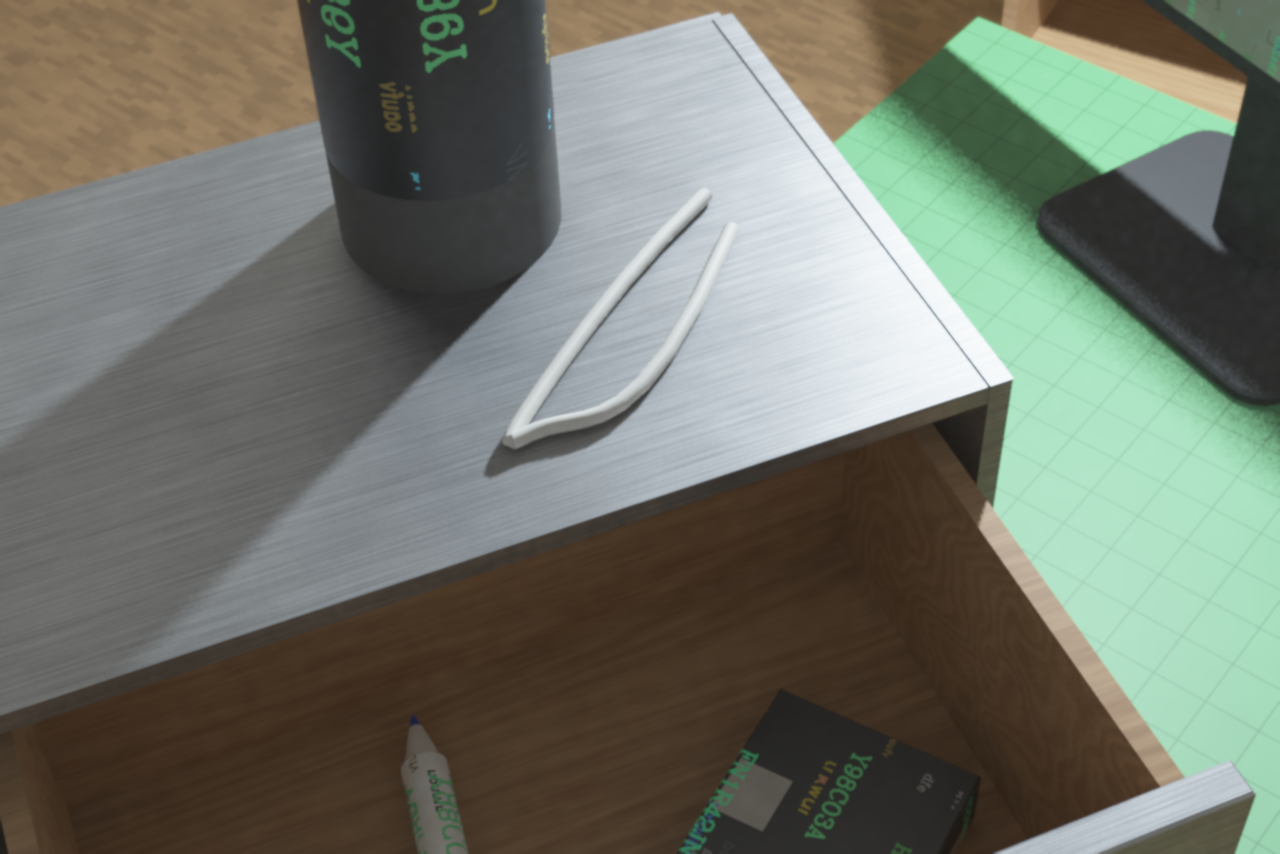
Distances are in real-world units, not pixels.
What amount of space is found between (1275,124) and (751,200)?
0.64 metres

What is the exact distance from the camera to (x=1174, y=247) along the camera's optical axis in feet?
4.21

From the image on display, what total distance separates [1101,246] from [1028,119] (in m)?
0.15

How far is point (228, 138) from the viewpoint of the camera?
95.07 inches

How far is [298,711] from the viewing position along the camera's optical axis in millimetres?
699

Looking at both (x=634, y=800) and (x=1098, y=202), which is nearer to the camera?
(x=634, y=800)

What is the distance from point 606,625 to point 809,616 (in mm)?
75

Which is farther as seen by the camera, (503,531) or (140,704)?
(140,704)

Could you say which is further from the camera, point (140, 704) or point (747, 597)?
point (747, 597)

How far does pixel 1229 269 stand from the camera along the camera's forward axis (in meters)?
1.27

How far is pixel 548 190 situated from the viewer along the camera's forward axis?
65.4 cm

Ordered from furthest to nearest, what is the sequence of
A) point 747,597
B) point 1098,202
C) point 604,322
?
point 1098,202, point 747,597, point 604,322

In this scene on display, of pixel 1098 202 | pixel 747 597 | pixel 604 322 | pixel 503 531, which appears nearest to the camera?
pixel 503 531

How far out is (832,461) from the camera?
0.72m

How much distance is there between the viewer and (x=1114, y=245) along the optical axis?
128.8cm

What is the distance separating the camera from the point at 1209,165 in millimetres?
1339

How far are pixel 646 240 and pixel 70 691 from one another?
0.24m

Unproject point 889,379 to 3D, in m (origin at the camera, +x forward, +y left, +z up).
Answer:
(0.621, -0.078, 0.015)

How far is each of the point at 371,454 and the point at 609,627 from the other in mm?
158

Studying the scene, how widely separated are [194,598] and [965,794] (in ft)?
0.84

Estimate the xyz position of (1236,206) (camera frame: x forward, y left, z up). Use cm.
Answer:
(126.8, -38.1, 14.1)

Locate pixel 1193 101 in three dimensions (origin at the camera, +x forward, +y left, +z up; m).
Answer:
(1.799, -0.502, 0.295)

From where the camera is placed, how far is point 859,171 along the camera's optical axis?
1362mm
